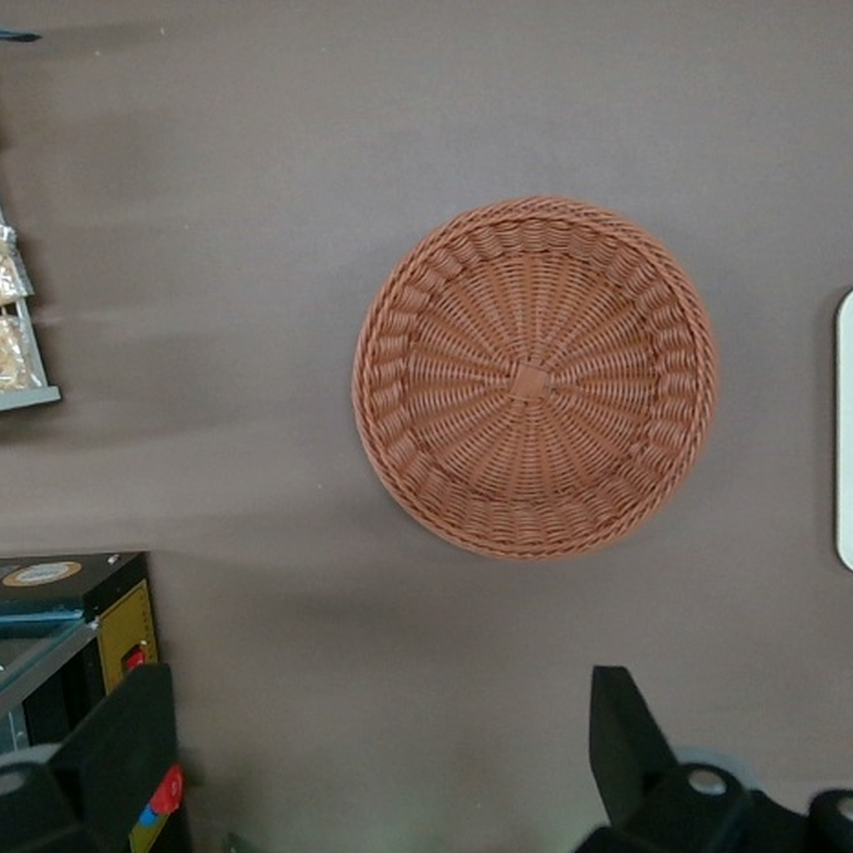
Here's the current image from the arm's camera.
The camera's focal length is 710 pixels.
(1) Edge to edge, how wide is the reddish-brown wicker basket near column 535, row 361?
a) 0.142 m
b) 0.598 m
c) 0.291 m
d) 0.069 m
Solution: c) 0.291 m
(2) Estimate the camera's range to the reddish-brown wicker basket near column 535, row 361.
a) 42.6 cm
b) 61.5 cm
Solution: b) 61.5 cm
